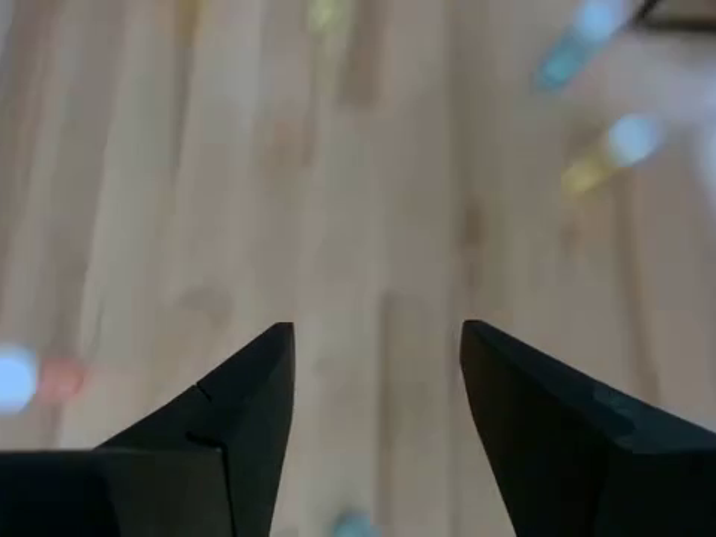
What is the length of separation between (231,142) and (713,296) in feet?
1.102

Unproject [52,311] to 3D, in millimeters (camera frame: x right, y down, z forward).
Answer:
(-178, 25, 276)

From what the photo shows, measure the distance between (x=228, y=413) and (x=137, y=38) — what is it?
0.342m

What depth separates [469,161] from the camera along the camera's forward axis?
33.1 cm

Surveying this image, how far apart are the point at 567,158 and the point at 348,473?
10.00 inches

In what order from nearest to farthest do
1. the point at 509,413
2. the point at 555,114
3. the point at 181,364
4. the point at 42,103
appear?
1. the point at 509,413
2. the point at 181,364
3. the point at 42,103
4. the point at 555,114

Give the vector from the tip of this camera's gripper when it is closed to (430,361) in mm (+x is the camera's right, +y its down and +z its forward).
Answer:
(37, 38, 186)

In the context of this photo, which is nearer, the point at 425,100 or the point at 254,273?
the point at 254,273

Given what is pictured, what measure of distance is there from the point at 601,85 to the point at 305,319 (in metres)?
0.277

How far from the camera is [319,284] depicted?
0.982 ft

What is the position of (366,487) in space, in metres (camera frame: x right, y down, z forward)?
(0.005, 0.124, 0.274)

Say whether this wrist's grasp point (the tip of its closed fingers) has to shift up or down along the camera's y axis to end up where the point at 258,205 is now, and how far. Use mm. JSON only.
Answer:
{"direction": "up", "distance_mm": 58}

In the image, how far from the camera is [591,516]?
0.063 meters

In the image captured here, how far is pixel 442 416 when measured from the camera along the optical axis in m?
0.289

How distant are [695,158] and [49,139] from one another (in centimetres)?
44.3

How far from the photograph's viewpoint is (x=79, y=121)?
12.04 inches

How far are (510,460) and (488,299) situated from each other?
0.763 ft

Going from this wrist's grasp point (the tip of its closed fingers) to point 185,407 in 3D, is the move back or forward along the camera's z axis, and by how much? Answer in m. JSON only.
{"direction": "back", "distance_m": 0.042}

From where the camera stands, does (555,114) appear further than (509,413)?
Yes

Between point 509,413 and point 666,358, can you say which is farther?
point 666,358

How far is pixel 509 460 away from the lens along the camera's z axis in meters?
0.085

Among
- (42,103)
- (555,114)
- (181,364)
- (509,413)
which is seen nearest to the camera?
(509,413)

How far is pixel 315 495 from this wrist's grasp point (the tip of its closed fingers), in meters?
0.197

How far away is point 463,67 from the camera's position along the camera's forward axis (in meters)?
0.349

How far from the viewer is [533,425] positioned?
0.250ft

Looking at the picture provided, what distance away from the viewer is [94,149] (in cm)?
30.2

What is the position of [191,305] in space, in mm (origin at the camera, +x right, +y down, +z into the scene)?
(-100, 22, 287)
